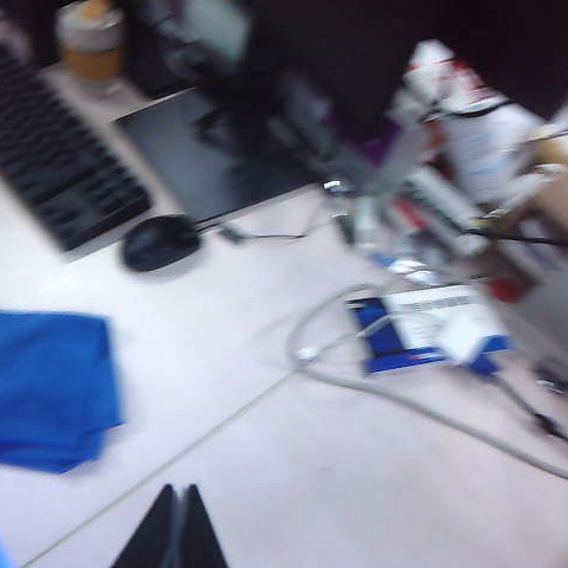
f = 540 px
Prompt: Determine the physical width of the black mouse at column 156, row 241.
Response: 6.2 centimetres.

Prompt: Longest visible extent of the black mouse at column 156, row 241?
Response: 10.4 centimetres.

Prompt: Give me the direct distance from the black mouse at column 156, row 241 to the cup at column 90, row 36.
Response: 31.4 centimetres.

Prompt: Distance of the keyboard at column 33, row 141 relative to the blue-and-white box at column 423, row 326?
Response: 55.0 centimetres.

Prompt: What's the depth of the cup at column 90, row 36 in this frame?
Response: 73.6 centimetres.

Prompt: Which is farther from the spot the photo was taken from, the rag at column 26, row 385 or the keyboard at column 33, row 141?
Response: The keyboard.

